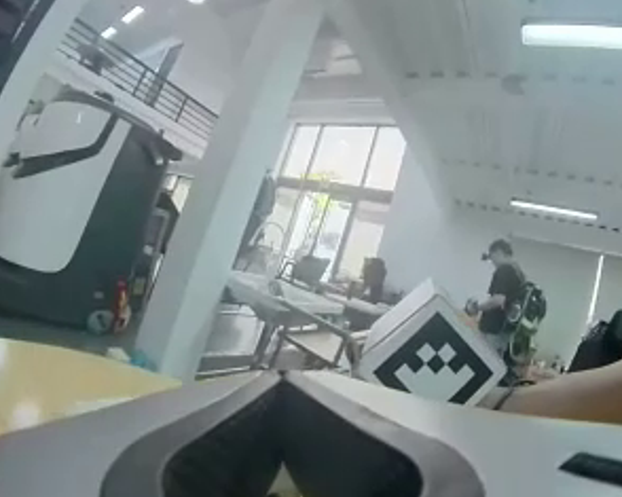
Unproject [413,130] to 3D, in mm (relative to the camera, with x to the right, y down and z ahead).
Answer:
(1129, -1264, 3246)

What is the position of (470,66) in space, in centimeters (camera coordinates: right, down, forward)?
(139.3, -151.2, 232.3)

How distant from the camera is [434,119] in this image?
336.3 cm

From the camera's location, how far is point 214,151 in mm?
1370

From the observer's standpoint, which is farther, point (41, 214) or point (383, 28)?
point (383, 28)

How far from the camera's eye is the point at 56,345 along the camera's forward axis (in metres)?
1.069

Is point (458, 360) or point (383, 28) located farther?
point (383, 28)

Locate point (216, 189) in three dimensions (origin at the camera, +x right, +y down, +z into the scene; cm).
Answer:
(-40.1, -24.9, 130.5)

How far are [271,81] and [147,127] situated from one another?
64.6 cm

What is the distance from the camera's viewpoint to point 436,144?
3.928 meters

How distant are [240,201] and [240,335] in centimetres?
97.8

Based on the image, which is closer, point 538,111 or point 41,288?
point 41,288

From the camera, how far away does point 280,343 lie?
4.078 ft

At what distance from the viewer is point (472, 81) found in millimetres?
2461

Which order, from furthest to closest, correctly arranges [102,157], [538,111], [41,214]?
[538,111] > [102,157] > [41,214]

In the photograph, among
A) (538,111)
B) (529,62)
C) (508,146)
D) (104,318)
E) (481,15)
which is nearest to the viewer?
(104,318)

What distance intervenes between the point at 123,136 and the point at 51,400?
1.317 m

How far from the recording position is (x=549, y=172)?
3.593 m

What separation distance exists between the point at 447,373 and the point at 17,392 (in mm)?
442

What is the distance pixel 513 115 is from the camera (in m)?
2.775

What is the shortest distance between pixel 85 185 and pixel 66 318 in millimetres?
620

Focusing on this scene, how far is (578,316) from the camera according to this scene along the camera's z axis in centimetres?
471.4

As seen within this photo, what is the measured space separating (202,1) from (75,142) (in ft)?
17.728
